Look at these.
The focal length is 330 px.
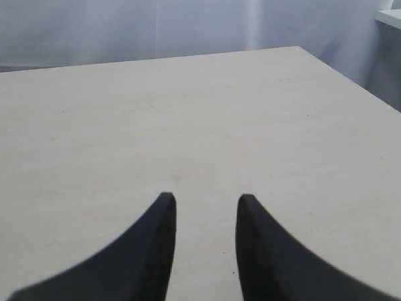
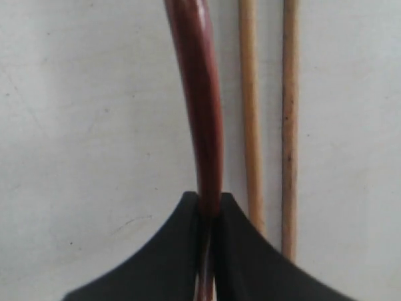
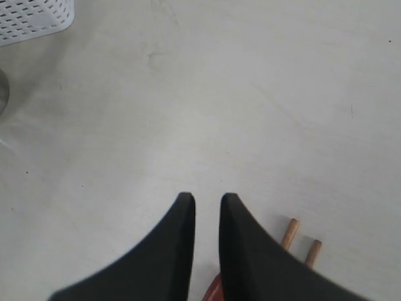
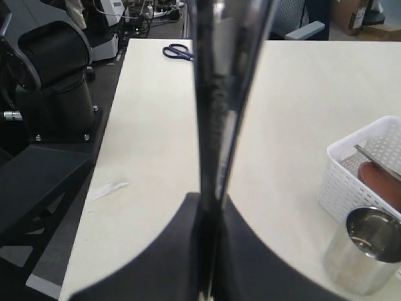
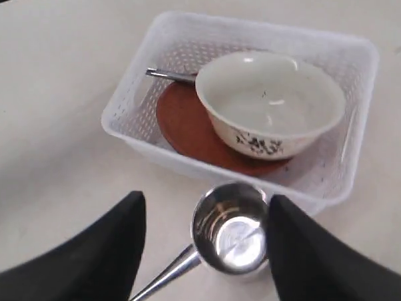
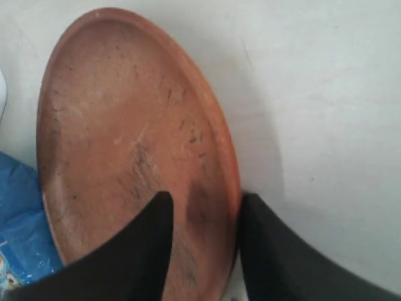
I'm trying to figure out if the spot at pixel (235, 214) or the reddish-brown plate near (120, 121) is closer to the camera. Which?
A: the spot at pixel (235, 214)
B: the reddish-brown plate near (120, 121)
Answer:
A
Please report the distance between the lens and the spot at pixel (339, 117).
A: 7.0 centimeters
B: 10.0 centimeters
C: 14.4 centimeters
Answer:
B
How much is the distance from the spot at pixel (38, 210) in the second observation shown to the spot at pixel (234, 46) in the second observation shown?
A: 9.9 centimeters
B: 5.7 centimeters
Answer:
A
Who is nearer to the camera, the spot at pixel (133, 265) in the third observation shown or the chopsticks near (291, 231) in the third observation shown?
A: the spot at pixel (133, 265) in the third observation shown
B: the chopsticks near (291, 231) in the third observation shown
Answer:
A
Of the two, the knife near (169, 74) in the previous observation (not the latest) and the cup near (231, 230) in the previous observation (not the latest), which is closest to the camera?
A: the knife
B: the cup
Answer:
B
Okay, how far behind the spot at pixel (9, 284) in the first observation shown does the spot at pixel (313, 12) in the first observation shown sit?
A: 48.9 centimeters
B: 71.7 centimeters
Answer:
B
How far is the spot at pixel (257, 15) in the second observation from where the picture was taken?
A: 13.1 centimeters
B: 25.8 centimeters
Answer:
A
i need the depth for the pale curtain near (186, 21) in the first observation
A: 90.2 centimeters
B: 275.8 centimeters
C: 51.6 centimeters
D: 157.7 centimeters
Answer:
A
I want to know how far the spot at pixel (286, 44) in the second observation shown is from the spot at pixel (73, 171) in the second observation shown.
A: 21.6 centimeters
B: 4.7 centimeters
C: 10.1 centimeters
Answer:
C
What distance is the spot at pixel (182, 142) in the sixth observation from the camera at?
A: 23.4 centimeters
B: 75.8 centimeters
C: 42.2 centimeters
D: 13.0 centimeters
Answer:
D
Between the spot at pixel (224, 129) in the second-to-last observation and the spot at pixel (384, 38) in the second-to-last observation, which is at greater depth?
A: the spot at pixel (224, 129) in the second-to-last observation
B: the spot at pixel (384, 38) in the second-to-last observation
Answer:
B
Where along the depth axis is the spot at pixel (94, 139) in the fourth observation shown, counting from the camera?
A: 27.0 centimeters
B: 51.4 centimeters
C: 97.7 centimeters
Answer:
B
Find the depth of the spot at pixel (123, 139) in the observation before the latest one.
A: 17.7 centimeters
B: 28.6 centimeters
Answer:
B
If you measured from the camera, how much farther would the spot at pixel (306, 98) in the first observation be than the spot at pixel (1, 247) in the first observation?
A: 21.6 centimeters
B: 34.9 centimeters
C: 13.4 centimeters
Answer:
A
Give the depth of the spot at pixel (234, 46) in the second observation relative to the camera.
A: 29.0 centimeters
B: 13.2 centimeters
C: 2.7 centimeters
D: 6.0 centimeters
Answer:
B
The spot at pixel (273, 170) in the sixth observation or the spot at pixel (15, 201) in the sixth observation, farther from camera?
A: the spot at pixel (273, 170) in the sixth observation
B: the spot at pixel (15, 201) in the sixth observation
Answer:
B
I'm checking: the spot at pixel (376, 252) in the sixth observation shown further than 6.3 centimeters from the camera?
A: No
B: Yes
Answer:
B
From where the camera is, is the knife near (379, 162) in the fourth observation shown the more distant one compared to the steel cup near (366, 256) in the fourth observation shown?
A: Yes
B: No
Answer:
A
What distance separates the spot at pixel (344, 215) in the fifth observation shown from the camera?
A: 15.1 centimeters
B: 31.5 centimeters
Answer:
B
